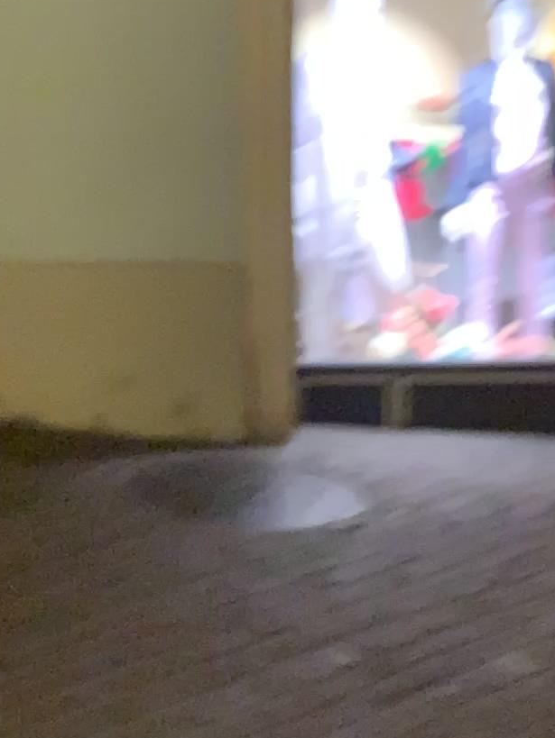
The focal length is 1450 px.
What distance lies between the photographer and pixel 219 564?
3814 millimetres

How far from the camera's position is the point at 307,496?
4486mm

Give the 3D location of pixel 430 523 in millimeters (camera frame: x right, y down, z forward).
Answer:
(448, 457, 4246)

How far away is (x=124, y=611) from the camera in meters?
3.44

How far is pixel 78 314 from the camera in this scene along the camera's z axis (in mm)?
4973

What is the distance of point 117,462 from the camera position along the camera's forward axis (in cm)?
475

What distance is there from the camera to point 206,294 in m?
5.01

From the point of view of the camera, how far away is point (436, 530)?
4179 mm

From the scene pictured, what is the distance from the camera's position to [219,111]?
496cm

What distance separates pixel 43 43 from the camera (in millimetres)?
4891
